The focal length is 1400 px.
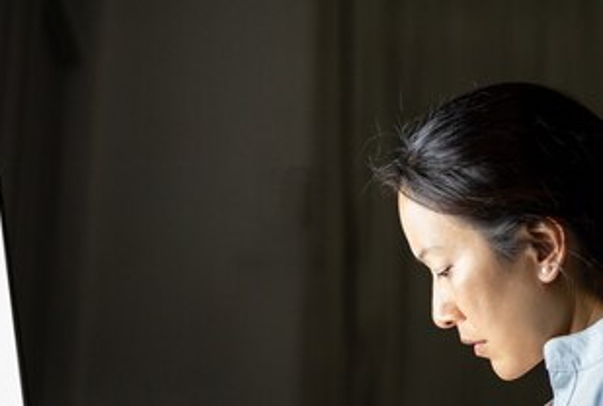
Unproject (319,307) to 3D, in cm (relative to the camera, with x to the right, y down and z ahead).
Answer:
(4, 23, 303)

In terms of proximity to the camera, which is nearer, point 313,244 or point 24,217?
point 24,217

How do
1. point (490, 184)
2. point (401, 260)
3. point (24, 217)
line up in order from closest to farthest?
point (490, 184)
point (24, 217)
point (401, 260)

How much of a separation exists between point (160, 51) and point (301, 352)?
78 centimetres

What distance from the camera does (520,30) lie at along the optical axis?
3.27m

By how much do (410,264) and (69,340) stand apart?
77 cm

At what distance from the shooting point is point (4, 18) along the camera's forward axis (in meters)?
2.31

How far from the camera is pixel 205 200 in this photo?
320 centimetres

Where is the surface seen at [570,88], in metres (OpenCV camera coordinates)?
(0.62, -0.26, 3.22)

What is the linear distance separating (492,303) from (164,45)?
1.94 m

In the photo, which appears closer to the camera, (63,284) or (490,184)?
(490,184)

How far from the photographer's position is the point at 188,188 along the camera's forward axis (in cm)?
321

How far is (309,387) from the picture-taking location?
118 inches

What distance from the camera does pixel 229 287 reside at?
3.15 metres

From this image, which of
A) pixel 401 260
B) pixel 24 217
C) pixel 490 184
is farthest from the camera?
pixel 401 260

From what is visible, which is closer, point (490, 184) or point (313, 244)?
point (490, 184)

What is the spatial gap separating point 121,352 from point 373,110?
2.56 ft

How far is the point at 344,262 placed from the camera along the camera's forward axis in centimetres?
306

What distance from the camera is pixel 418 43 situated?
3234 mm

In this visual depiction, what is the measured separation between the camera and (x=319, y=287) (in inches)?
120

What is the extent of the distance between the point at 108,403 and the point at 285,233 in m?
0.55

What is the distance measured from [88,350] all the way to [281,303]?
0.44 metres

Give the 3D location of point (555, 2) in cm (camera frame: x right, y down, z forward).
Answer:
(60, -47, 329)
